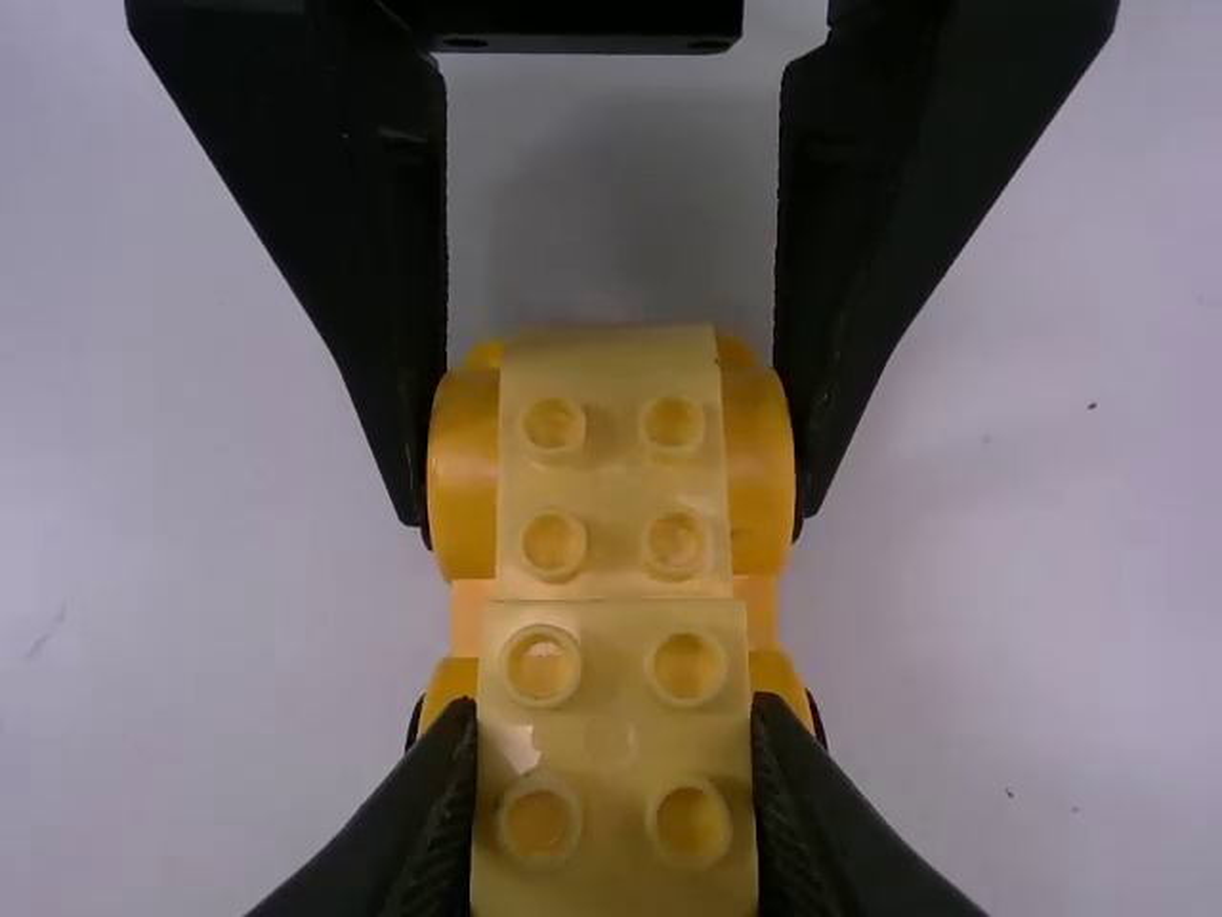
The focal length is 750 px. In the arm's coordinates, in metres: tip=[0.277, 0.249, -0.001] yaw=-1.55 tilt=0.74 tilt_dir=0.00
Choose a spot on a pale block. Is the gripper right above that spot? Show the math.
Pale block: at (611, 698)
Going straight down, the gripper lands at: (618, 741)
Offset right in the image ≈ -0.001 m
Offset up in the image ≈ 0.005 m
Image right, in the arm's axes = (cos(yaw), sin(yaw)) = (cos(-1.55), sin(-1.55)) = (0.021, -1.000)
Image up, in the arm's axes = (-sin(yaw), cos(yaw)) = (1.000, 0.021)
Move = offset right × image right + offset up × image up = -0.001 × (0.021, -1.000) + 0.005 × (1.000, 0.021) = (0.005, 0.001) m
New position = tip + move = (0.277, 0.249) + (0.005, 0.001) = (0.282, 0.250) m
Length of the move = √(0.005² + 0.001²) = 0.005 m
Lined up (within 0.02 m)? 0.005 < 0.02, so yes
